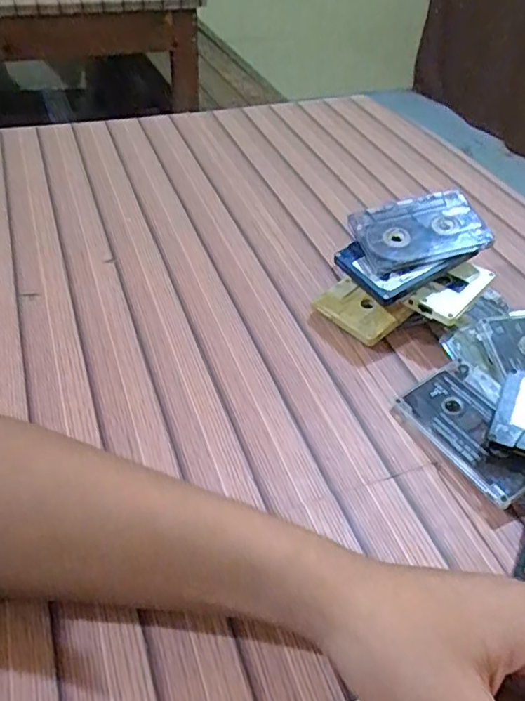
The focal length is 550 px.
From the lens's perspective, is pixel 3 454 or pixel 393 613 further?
pixel 3 454

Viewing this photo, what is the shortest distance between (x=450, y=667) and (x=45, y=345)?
1.149 ft

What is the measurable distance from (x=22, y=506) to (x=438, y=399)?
0.272m

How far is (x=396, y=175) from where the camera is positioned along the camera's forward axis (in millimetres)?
712

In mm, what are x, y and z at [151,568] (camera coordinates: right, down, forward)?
(-50, 98, 248)

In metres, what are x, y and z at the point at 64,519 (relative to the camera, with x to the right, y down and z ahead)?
(-0.090, 0.077, 0.250)

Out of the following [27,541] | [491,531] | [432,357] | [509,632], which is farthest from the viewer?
[432,357]

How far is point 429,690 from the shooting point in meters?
0.204

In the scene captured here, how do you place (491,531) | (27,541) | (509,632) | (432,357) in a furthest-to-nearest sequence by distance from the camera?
(432,357)
(491,531)
(27,541)
(509,632)

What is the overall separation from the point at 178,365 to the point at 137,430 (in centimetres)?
6.5

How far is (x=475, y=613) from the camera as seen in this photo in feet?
0.718

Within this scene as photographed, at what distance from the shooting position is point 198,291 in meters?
0.485

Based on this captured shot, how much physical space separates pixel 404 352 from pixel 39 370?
0.282 meters

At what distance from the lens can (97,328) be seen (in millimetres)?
435

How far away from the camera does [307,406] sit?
0.392 metres

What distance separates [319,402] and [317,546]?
162 millimetres

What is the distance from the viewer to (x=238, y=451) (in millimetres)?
363

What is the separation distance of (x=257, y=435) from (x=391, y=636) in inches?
6.88

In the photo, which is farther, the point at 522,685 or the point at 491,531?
the point at 491,531

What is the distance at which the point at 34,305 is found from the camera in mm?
458

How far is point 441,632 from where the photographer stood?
0.702 ft

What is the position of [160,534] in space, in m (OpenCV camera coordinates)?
(-0.045, 0.081, 0.244)

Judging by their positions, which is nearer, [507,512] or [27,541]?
[27,541]
